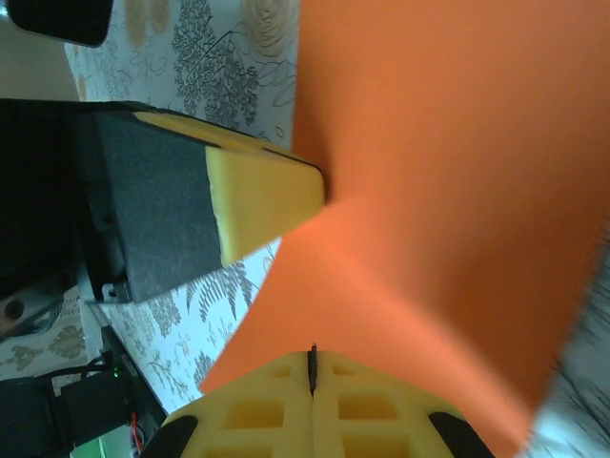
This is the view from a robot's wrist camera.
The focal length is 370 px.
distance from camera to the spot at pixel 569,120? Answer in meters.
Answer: 0.073
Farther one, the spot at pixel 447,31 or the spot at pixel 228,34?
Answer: spot at pixel 228,34
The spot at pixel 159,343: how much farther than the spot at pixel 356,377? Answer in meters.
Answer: 0.244
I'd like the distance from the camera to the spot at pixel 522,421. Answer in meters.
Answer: 0.090
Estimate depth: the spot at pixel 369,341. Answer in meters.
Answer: 0.126
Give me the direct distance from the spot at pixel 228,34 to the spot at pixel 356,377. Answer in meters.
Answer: 0.146
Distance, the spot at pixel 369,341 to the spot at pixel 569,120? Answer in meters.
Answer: 0.085
